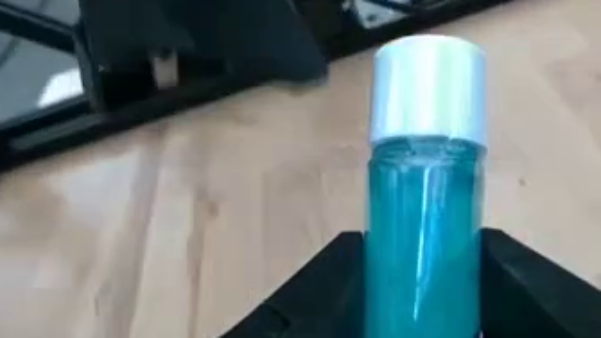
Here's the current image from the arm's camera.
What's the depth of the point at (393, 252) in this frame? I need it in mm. 92 millimetres
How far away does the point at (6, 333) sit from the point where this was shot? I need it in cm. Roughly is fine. 43 centimetres
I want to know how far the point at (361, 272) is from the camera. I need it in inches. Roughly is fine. 3 inches
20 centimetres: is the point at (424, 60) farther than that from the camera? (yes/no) no
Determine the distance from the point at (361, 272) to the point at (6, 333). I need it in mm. 418 millimetres
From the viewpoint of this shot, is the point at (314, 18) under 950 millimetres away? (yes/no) yes
